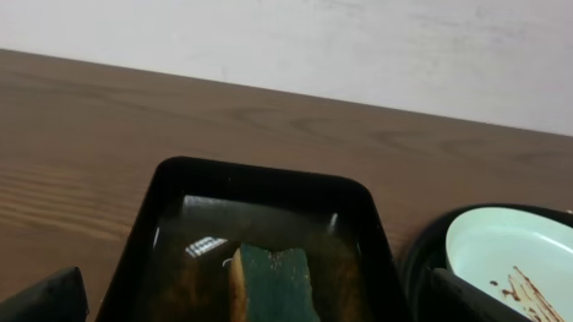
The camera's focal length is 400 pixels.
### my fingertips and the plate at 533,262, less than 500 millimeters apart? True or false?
True

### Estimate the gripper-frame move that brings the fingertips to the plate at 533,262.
247 millimeters right, 171 millimeters down and 199 millimeters forward

